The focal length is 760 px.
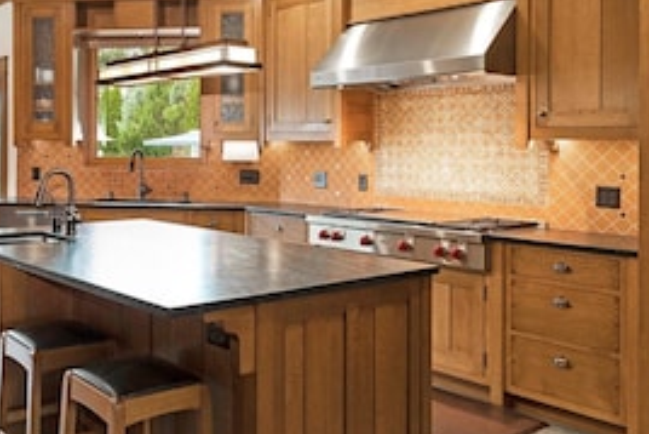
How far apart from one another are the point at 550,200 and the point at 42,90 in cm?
358

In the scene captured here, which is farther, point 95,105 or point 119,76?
point 95,105

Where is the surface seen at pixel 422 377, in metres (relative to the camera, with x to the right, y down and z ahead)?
(0.32, 0.55, 2.93)

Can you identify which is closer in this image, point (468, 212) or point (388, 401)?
point (388, 401)

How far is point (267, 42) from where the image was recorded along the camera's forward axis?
17.8 ft

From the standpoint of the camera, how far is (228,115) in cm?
554

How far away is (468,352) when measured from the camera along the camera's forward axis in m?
4.23

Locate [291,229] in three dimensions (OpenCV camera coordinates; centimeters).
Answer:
(-23, 7, 493)

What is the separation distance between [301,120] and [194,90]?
3.23ft

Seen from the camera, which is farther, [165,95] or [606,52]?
[165,95]

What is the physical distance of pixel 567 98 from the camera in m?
4.02

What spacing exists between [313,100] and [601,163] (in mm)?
1769

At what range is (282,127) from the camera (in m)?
5.31

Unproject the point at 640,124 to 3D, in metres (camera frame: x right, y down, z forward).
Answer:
(1.29, -0.41, 3.53)

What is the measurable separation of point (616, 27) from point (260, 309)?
2422mm

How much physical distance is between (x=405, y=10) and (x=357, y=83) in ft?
1.79

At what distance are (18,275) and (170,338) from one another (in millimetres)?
771

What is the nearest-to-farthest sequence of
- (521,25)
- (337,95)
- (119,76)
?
(119,76) → (521,25) → (337,95)

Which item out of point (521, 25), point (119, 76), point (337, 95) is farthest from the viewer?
point (337, 95)

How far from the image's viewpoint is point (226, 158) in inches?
222

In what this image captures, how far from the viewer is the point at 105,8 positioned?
5.55m

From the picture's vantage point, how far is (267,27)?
540 centimetres

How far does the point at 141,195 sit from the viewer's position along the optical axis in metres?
5.58
